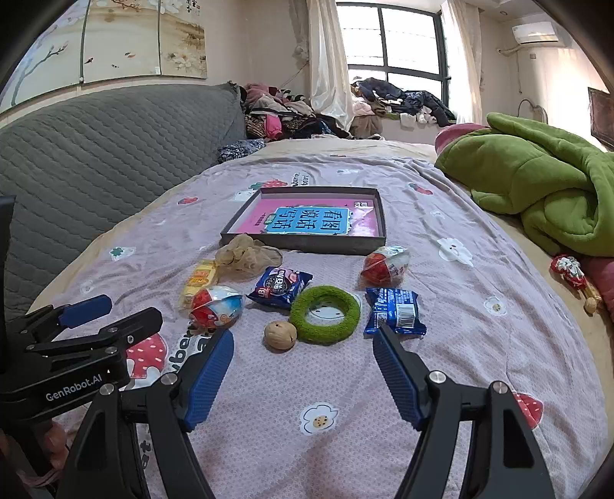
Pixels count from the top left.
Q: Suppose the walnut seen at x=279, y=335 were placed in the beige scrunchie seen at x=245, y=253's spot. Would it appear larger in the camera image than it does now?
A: no
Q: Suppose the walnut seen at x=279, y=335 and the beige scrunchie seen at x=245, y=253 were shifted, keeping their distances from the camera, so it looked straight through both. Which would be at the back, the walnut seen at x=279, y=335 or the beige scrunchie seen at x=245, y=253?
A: the beige scrunchie
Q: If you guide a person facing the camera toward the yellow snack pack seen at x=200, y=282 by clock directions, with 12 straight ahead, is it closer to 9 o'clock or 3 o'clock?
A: 3 o'clock
